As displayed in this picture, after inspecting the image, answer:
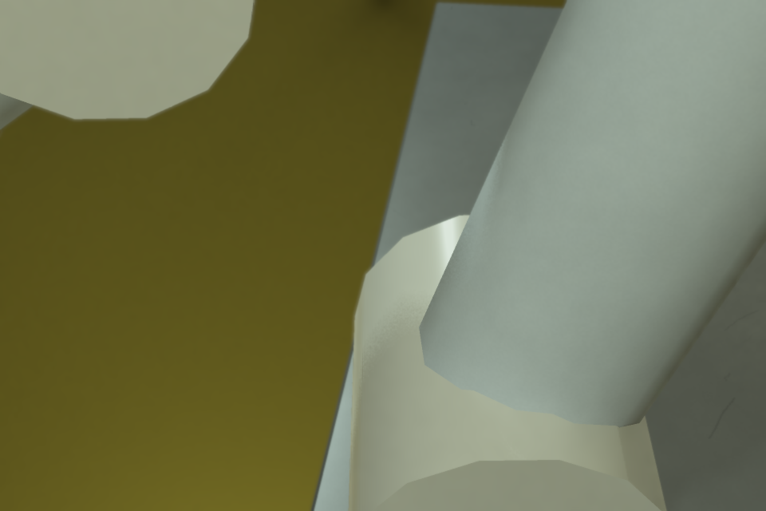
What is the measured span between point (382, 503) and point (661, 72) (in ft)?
0.430

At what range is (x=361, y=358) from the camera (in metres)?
0.340

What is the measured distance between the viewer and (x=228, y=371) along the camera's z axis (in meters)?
1.718

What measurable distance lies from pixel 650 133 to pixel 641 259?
0.032 m

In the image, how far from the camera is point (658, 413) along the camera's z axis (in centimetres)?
54.4

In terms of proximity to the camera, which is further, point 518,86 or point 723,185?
point 518,86

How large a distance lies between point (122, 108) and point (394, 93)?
6.613ft

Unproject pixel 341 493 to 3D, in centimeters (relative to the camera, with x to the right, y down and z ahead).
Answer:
(-1.9, 11.0, 51.3)

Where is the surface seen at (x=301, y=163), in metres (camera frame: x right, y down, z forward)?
(-0.157, -0.176, 2.121)

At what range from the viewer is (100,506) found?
1535mm

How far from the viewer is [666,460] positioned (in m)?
0.522

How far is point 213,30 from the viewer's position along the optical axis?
0.285m

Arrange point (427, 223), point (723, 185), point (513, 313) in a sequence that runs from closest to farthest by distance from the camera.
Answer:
1. point (723, 185)
2. point (513, 313)
3. point (427, 223)

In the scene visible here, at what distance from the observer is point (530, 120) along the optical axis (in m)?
0.260

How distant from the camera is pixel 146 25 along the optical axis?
28.4 centimetres

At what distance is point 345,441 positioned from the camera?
21.12 inches

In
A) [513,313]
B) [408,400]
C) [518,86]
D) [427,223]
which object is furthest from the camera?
[518,86]

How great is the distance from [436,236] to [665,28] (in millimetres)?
136

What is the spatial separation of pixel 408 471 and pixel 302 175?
182.8 centimetres

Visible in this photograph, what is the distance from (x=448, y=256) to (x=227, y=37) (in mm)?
96

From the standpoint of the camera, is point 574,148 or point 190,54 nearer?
point 574,148

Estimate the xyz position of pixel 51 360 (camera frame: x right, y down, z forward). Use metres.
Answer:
(-0.523, 0.166, 1.749)
